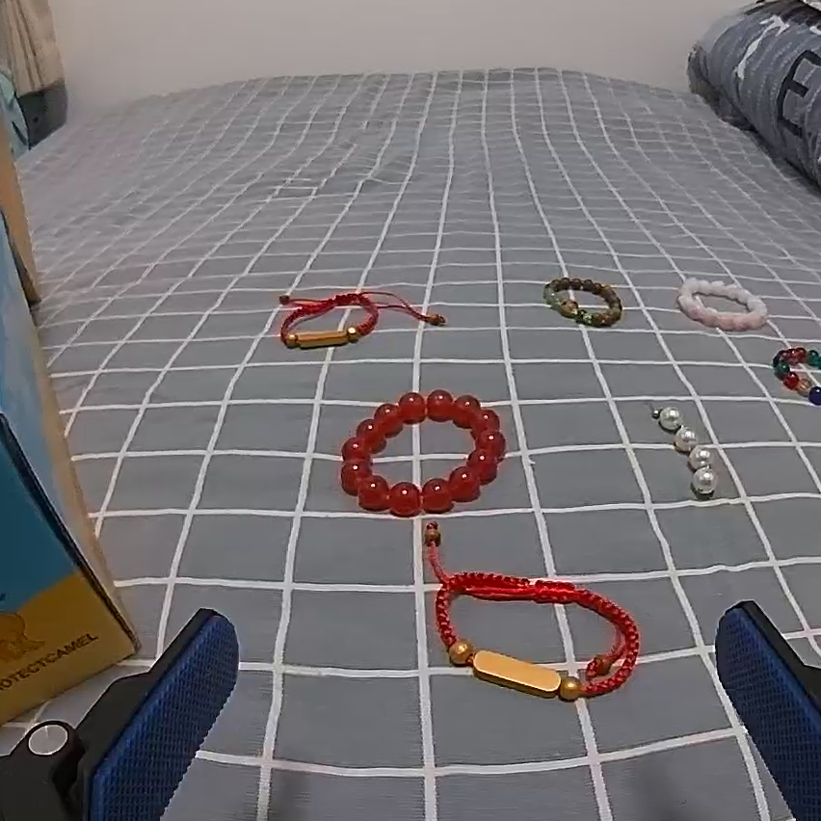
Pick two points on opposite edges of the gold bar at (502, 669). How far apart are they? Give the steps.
True span ~ 2.9 cm
Endpoints: (472, 660), (559, 687)
Span in pixels = sqrt((559 - 472)**2 + (687 - 660)**2) = 91 px
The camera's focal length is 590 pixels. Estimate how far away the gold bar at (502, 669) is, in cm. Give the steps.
Distance from the camera = focal length * true span / span in pixels = 590 * 2.9 / 91 = 18.8 cm
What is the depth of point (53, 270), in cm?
46.8
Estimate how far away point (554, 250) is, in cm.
47.8
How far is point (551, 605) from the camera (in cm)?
20.9
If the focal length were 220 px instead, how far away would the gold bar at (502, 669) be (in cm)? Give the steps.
Distance from the camera = focal length * true span / span in pixels = 220 * 2.9 / 91 = 7.0 cm
